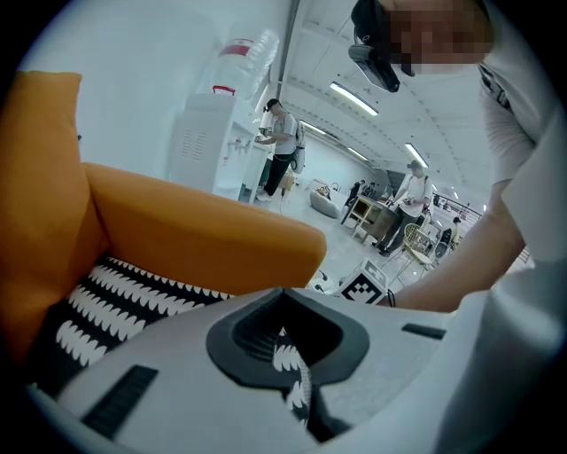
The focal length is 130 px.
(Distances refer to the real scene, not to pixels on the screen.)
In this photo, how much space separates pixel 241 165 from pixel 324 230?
5.442 ft

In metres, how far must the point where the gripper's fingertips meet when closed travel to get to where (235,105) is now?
0.63

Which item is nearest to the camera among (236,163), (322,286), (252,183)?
(236,163)

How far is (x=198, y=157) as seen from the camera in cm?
47.9

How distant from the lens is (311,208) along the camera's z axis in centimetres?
283.0

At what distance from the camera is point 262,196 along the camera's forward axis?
2112 mm

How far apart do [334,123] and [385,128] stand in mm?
1529

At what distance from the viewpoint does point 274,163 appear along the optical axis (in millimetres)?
1978

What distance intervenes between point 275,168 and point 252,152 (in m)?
0.52

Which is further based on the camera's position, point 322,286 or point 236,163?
point 322,286

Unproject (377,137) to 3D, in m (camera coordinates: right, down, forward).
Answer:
(2.700, -2.514, 2.978)

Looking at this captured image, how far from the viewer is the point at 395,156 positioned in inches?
132.27

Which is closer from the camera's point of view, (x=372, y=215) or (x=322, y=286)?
(x=322, y=286)

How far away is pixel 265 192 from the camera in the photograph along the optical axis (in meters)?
2.20

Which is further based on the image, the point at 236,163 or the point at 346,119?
the point at 346,119

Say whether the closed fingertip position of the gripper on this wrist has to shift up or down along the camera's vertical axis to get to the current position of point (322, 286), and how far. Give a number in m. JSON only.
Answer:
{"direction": "down", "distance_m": 0.402}

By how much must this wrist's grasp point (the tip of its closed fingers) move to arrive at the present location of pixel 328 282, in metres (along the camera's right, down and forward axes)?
(0.339, 0.399, 0.864)

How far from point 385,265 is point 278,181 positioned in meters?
2.21

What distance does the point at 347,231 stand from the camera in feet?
7.94

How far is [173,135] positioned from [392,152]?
5.22 metres

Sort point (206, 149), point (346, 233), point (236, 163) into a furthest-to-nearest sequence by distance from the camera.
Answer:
point (346, 233) → point (236, 163) → point (206, 149)

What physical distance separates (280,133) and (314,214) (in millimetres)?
1550

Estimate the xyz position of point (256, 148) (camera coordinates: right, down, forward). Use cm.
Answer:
(-35.0, -97.1, 154.1)

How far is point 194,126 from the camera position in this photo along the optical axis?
43.0cm

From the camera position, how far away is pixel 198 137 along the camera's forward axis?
0.45m

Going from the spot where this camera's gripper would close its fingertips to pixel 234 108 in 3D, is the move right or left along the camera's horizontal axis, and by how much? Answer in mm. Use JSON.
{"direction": "left", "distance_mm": 202}

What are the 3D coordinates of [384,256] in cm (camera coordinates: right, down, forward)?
(179.3, 57.1, 204.0)
